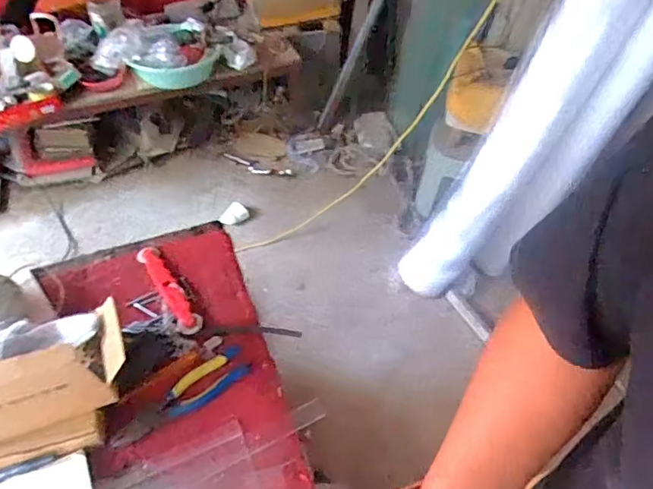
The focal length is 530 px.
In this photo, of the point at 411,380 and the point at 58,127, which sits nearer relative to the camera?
the point at 411,380

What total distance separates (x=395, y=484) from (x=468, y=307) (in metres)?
0.648

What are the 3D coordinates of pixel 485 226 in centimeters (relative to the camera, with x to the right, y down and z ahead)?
(49.0, -5.5, 161.7)

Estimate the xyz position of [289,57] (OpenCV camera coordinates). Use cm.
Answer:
(-17.2, -87.3, 245.0)

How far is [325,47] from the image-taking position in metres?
2.530

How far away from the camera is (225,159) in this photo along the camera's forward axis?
2.392 m

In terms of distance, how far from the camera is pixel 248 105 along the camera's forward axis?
253.5cm

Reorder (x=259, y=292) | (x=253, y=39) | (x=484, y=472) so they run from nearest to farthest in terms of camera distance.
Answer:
1. (x=484, y=472)
2. (x=259, y=292)
3. (x=253, y=39)

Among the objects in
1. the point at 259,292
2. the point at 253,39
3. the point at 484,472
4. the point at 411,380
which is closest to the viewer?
the point at 484,472

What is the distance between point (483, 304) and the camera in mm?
1851

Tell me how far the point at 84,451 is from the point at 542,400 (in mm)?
537

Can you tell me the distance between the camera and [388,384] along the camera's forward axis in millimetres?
1633

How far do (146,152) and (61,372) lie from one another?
1.906 metres

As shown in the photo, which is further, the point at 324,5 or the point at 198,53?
the point at 324,5

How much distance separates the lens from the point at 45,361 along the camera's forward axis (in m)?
0.549

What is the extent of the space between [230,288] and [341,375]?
870 mm

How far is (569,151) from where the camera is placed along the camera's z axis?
1536 millimetres

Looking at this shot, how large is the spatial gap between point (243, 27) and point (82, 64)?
29.80 inches

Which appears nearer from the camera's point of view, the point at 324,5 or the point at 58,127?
the point at 58,127

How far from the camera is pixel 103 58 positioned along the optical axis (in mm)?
1932

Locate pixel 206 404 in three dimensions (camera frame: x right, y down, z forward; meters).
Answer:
(-0.158, 0.212, 0.696)

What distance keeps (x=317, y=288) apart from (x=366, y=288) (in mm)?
177

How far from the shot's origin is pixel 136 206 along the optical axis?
2.179 metres
